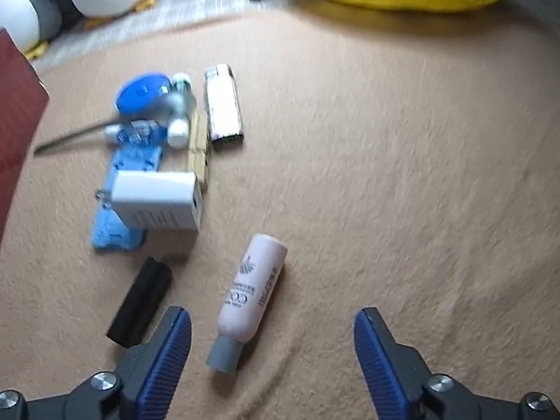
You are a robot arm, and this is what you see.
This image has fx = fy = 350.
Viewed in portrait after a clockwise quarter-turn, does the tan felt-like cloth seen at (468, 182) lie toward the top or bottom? bottom
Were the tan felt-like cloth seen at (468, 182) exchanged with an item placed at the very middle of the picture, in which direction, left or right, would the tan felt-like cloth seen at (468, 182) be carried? left
